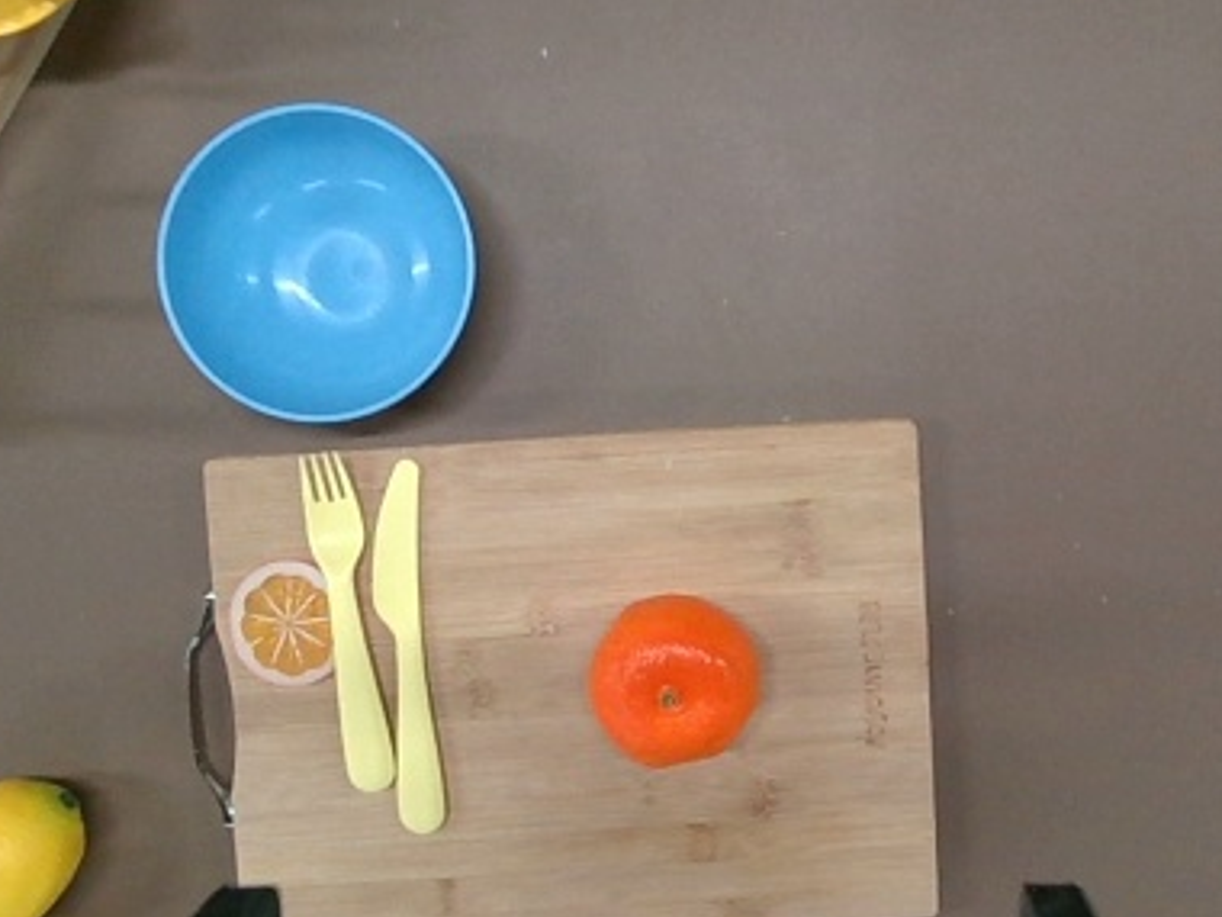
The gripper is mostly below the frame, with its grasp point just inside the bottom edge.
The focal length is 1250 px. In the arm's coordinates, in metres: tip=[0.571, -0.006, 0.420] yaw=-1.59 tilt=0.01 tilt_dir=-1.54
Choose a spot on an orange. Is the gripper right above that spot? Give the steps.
Orange: pixel (676, 661)
Where the gripper would land: (706, 499)
Offset right in the picture ≈ -0.012 m
Offset up in the picture ≈ -0.060 m
Picture right, in the arm's axes = (cos(yaw), sin(yaw)) = (cos(-1.59), sin(-1.59)) = (-0.019, -1.000)
Picture up, in the arm's axes = (-sin(yaw), cos(yaw)) = (1.000, -0.019)
Move = offset right · picture right + offset up · picture up = -0.012 · (-0.019, -1.000) + (-0.060) · (1.000, -0.019) = (-0.060, 0.013) m
Goal = tip + move = (0.571, -0.006) + (-0.060, 0.013) = (0.511, 0.007) m
Length of the move = √((-0.060)² + 0.013²) = 0.061 m
Lined up (within 0.02 m)? 0.061 ≥ 0.02, so no
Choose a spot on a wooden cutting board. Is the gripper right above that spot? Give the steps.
Wooden cutting board: pixel (570, 844)
Where the gripper would land: (706, 499)
Offset right in the picture ≈ -0.067 m
Offset up in the picture ≈ -0.161 m
Picture right, in the arm's axes = (cos(yaw), sin(yaw)) = (cos(-1.59), sin(-1.59)) = (-0.019, -1.000)
Picture up, in the arm's axes = (-sin(yaw), cos(yaw)) = (1.000, -0.019)
Move = offset right · picture right + offset up · picture up = -0.067 · (-0.019, -1.000) + (-0.161) · (1.000, -0.019) = (-0.160, 0.070) m
Goal = tip + move = (0.571, -0.006) + (-0.160, 0.070) = (0.411, 0.064) m
Length of the move = √((-0.160)² + 0.070²) = 0.175 m
Lined up (within 0.02 m)? 0.175 ≥ 0.02, so no
